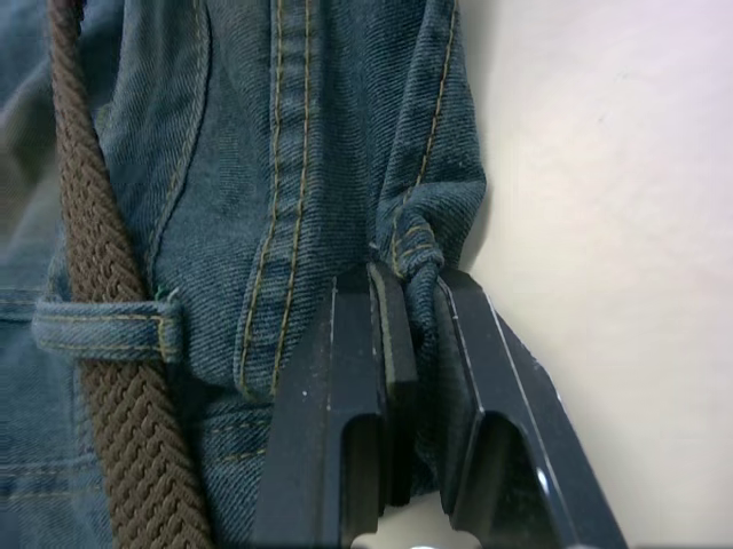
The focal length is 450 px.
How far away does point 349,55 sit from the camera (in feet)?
0.341

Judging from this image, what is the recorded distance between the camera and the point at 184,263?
0.317 feet

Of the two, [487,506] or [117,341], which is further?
[117,341]

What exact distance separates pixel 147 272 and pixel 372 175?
0.055m

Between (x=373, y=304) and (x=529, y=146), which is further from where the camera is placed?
(x=529, y=146)

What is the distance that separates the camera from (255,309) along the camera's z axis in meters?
0.086

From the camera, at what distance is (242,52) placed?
0.353ft

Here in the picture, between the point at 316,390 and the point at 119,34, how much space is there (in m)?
0.150

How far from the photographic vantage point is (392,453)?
0.214 ft

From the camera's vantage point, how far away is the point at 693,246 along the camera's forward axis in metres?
0.082

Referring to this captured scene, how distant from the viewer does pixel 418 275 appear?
8.0 centimetres

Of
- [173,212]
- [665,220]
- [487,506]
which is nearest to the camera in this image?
[487,506]

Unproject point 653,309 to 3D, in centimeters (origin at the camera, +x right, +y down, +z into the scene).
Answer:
(5.4, 0.7, 8.3)

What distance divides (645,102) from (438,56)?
0.144ft

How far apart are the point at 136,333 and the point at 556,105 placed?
0.102 m

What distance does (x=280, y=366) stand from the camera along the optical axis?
0.084 m

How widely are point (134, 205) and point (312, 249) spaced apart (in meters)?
0.053

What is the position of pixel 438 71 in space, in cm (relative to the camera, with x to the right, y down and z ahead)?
(1.6, -4.3, 9.5)

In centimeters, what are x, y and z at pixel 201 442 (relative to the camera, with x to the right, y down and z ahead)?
(-3.2, 3.4, 8.8)

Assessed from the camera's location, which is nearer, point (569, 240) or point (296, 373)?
point (296, 373)

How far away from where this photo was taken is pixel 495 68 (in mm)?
108

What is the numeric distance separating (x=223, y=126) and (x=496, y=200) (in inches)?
2.76

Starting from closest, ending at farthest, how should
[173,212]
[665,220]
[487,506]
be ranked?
1. [487,506]
2. [665,220]
3. [173,212]
